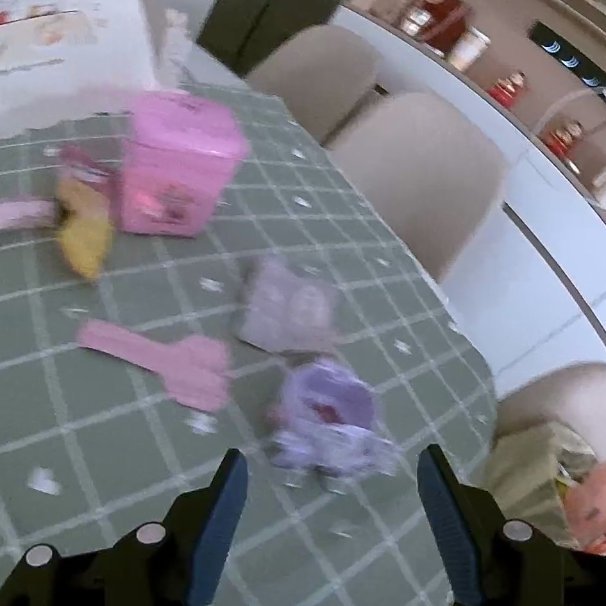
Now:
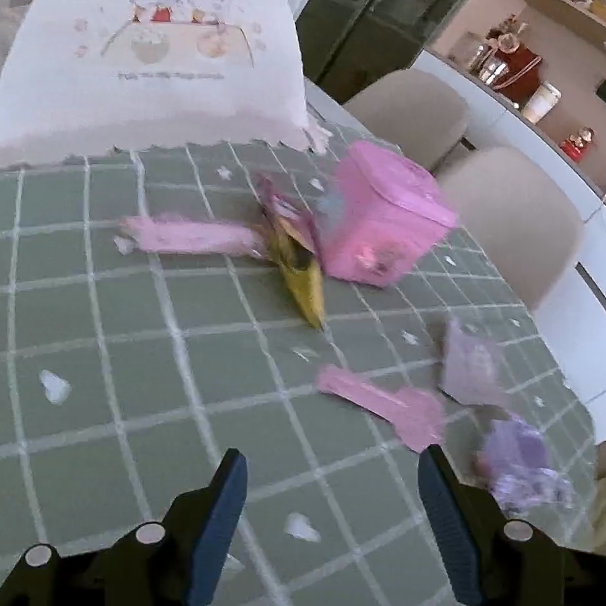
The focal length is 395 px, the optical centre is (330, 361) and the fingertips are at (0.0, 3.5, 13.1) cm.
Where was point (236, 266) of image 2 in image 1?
[33, 237]
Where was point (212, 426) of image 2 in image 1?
out of view
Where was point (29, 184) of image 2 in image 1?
out of view
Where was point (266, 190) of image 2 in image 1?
[69, 159]
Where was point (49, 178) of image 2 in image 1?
out of view
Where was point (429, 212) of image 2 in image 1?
[190, 146]
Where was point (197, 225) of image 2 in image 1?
out of view
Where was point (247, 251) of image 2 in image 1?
[38, 221]
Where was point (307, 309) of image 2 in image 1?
[74, 267]
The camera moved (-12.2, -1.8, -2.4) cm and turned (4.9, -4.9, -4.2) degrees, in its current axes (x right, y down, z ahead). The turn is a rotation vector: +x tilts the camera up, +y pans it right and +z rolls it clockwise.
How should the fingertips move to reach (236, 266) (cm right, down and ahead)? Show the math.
Match in image 1: (33, 237)
Lens distortion: too large to triangulate
Estimated depth ~ 25.5 cm
Right of the camera ~ -6.3 cm
Down from the camera ~ -6.4 cm
Offset = (right, down, depth) - fingertips = (-6.3, -6.4, 25.5) - (0.0, 3.5, 13.1) = (-6.3, -9.9, 12.4) cm
Between the fingers? no
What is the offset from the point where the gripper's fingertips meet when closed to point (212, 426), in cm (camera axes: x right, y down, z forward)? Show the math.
Match in image 1: out of view, so can't triangulate
Estimated depth ~ 18.8 cm
Right of the camera ~ -5.8 cm
Down from the camera ~ 3.2 cm
Offset = (right, down, depth) - fingertips = (-5.8, 3.2, 18.8) - (0.0, 3.5, 13.1) = (-5.8, -0.3, 5.7) cm
Between the fingers? no
